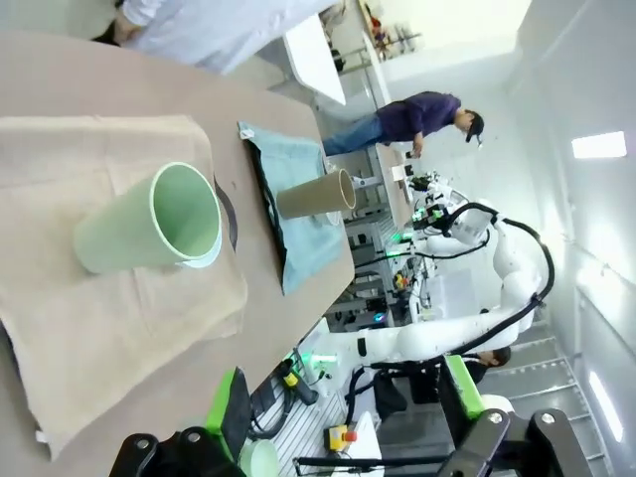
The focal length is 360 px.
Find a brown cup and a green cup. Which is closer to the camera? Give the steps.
Brown cup: at (330, 193), depth ≈ 73.3 cm
Green cup: at (171, 204), depth ≈ 33.5 cm
Compare the depths: 33.5 < 73.3
Answer: green cup
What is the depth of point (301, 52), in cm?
118.9
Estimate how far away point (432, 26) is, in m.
4.18
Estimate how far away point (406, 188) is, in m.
2.93
